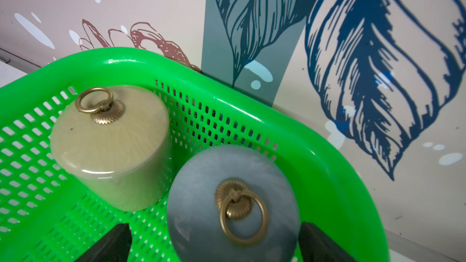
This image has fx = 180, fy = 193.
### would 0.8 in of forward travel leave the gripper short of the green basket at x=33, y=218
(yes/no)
Yes.

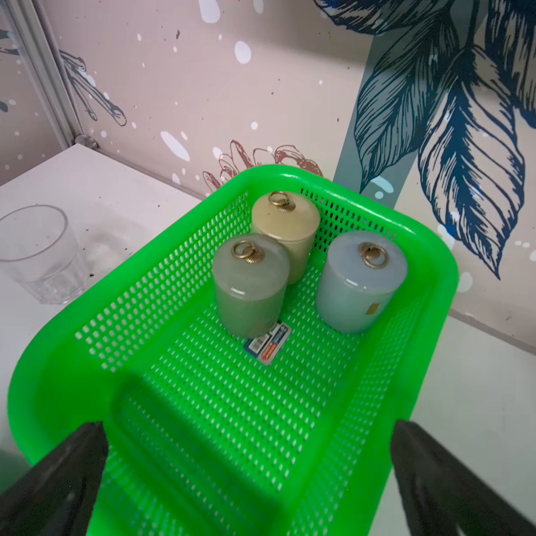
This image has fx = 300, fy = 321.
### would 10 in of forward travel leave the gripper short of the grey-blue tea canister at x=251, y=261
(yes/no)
No.

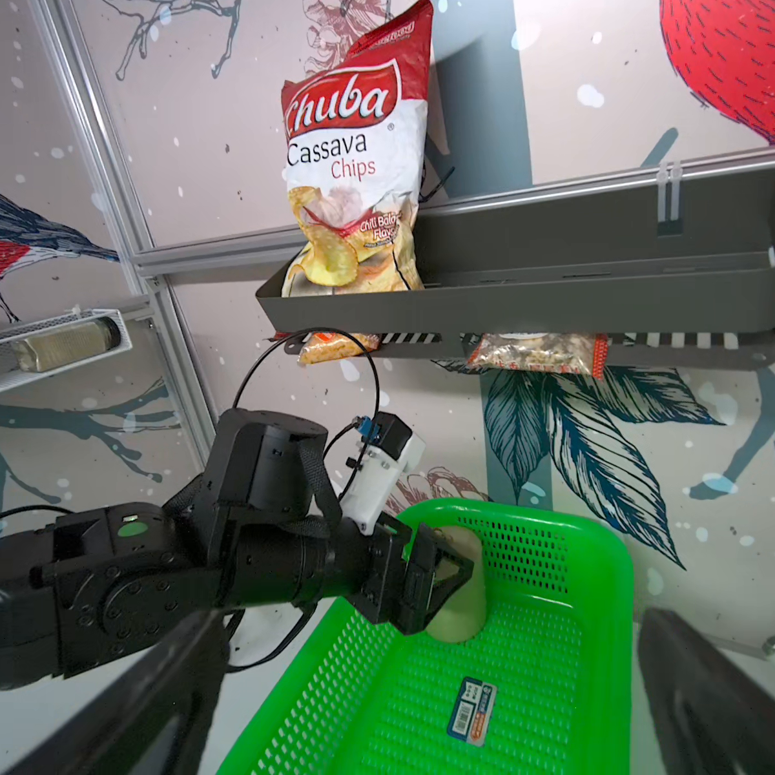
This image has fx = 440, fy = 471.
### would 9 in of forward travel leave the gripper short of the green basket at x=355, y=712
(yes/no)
No.

